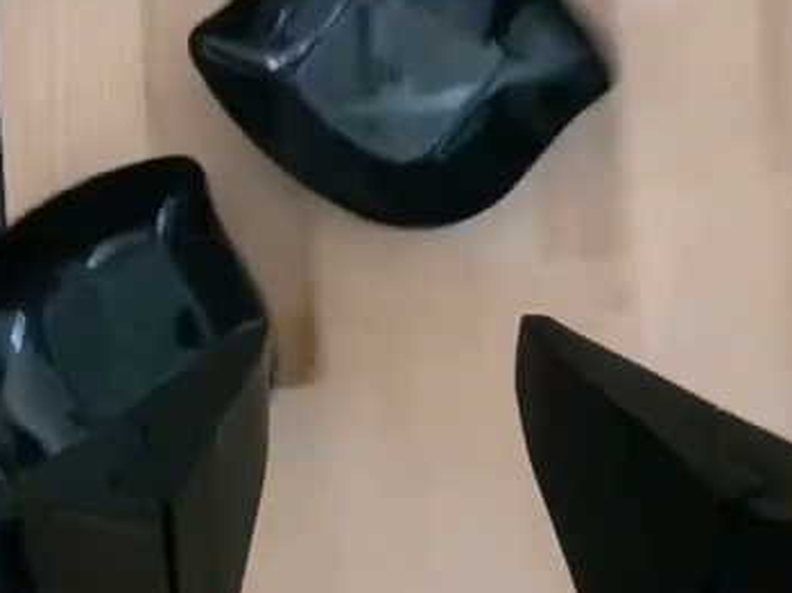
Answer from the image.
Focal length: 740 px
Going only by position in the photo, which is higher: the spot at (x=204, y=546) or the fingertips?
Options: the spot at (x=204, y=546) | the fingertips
the fingertips
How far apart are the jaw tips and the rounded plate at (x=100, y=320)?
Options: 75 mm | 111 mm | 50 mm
111 mm
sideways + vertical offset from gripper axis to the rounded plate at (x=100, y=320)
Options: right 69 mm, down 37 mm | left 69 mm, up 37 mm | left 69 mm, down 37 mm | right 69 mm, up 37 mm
left 69 mm, down 37 mm
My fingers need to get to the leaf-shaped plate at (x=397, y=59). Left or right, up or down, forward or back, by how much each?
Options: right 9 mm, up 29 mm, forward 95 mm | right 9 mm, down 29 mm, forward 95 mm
right 9 mm, up 29 mm, forward 95 mm
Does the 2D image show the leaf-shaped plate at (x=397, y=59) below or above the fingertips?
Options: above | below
above
